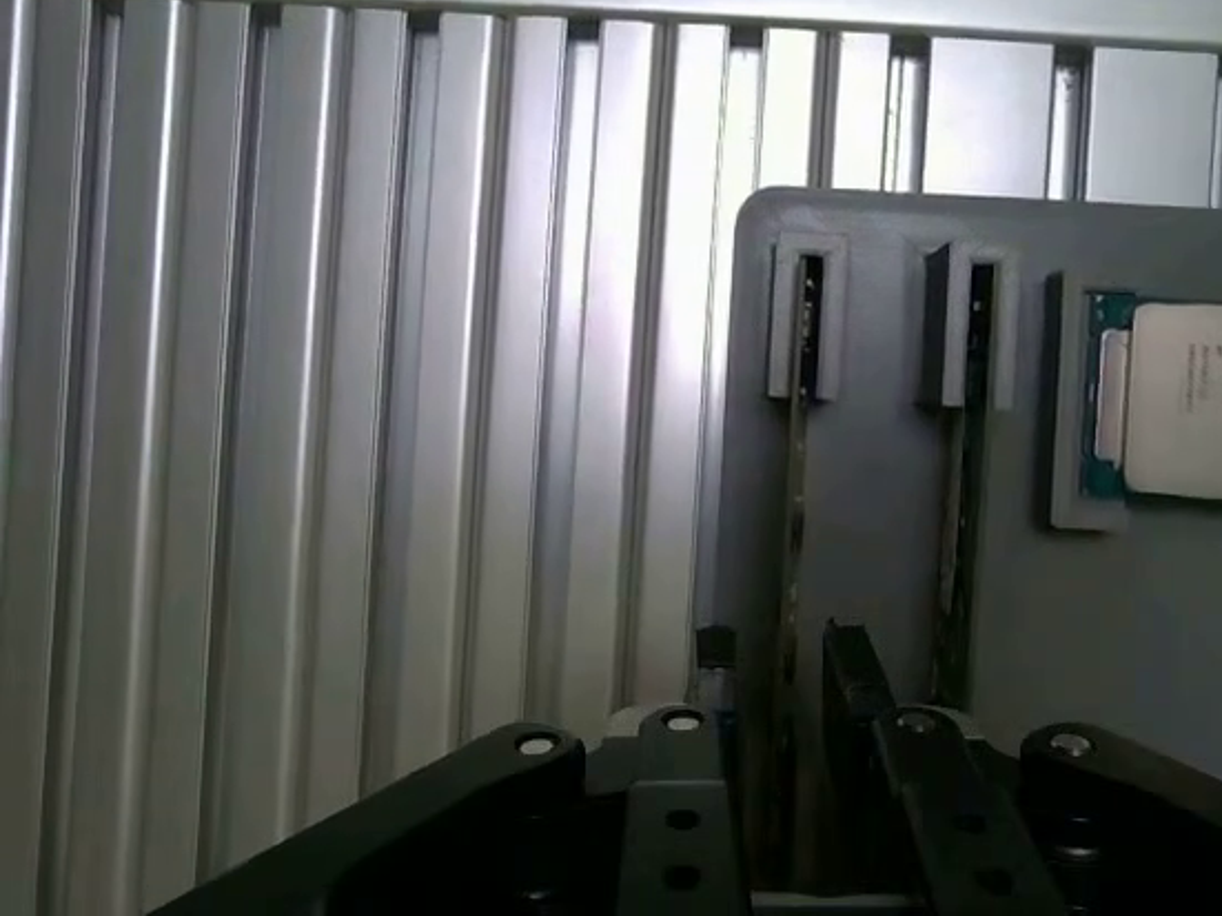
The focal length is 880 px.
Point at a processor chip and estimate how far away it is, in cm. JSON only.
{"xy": [1214, 418], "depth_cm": 18.8}
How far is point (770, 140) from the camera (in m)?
0.21
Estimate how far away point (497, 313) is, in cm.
21.5
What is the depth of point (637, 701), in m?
0.21
